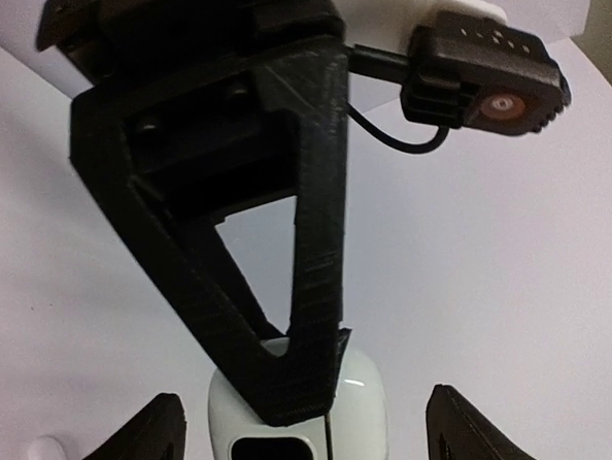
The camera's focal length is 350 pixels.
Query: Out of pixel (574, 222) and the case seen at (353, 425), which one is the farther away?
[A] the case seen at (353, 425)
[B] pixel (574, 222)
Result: [B] pixel (574, 222)
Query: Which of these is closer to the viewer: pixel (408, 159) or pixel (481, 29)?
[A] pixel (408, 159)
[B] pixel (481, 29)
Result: [B] pixel (481, 29)
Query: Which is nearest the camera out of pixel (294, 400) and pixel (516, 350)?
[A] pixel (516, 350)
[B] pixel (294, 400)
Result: [B] pixel (294, 400)
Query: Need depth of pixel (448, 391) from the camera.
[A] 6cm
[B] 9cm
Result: [B] 9cm
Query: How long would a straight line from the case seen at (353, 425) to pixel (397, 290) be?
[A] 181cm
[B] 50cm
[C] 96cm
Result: [B] 50cm
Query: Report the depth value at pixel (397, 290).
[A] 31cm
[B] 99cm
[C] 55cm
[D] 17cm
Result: [C] 55cm
